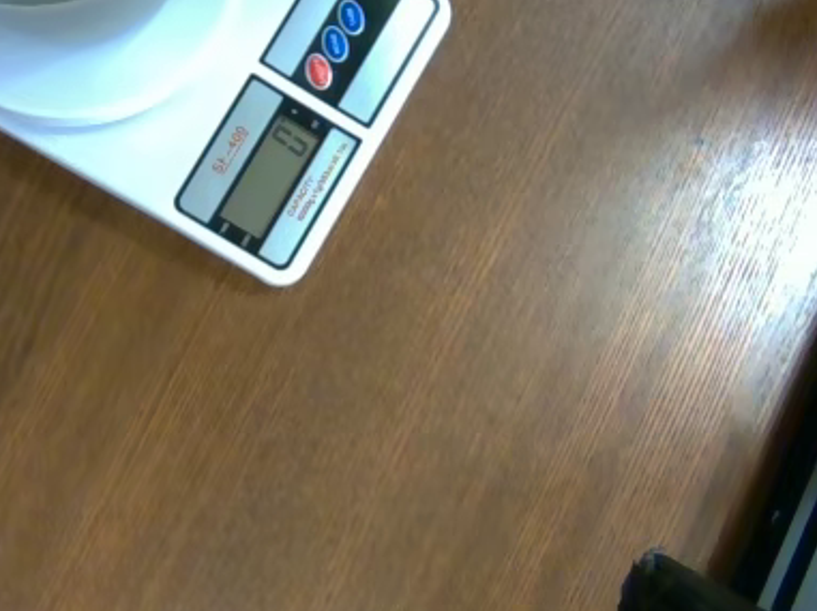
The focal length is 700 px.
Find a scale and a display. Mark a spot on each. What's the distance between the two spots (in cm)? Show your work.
Scale: at (209, 82), depth ≈ 29.7 cm
Display: at (275, 166), depth ≈ 29.9 cm
Gap in the image plane ≈ 4.5 cm
Depth gap = 29.9 - 29.7 = 0.2 cm
Straight-line distance = √(gap in the image plane² + depth gap²) = √(4.5² + 0.2²) = 4.5 cm
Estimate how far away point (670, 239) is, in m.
0.314
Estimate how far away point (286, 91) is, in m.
0.300
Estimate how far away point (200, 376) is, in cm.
30.8
